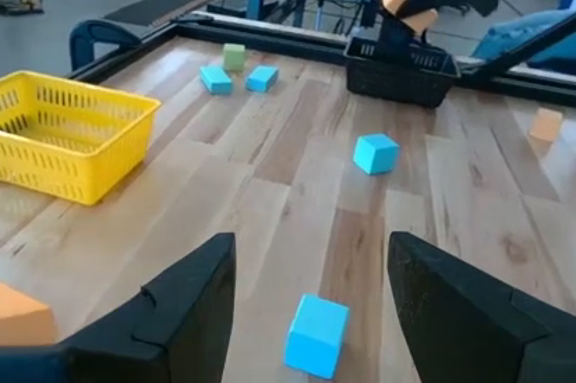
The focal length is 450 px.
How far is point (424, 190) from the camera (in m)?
0.450
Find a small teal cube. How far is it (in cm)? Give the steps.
Position in the image: (317, 332)
Endpoints: (306, 370), (326, 300)
Span in the image = √((326 − 306)² + (370 − 300)²) = 73 px
True span ≈ 4.1 cm
Depth = focal length × true span / span in the image = 450 × 4.1 / 73 = 25.3 cm
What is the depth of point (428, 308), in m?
0.085
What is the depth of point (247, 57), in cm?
73.3
